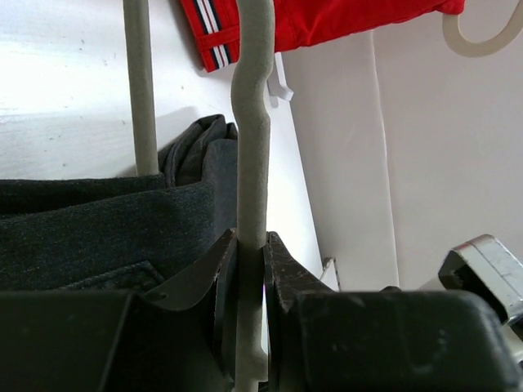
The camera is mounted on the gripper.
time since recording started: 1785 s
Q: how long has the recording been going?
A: 1785 s
Q: For this frame, decide whether the end effector is aligned with the point @ column 90, row 228 to within 4 cm. Return JSON.
A: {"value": false}
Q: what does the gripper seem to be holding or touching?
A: looks like a pale, rod-like piece between its black fingers
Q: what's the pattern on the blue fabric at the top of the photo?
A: that fabric is red, not blue
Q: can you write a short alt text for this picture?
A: a robot gripper's view of dark and red fabric on a white surface, with pale rod-like pieces in front.
Q: what is distance of the point @ column 90, row 228 to the camera
Use centimetres. Return JSON.
A: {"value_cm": 15.2}
